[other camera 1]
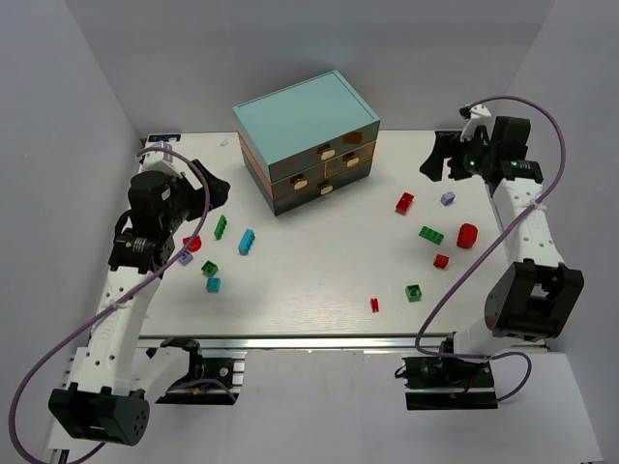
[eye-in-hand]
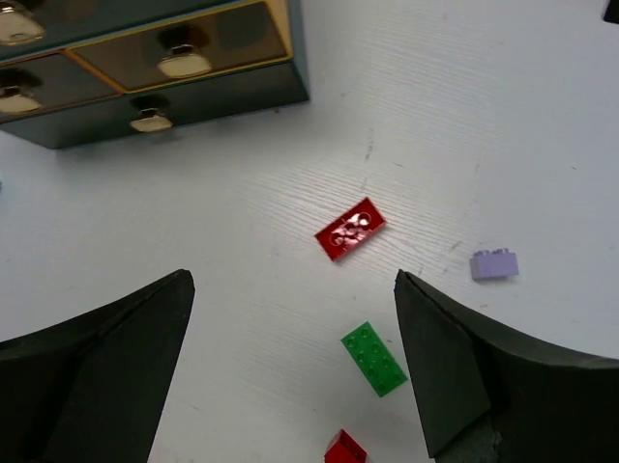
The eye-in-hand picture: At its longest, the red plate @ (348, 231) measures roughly 0.062 m.
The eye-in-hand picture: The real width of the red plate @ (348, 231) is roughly 0.033 m.
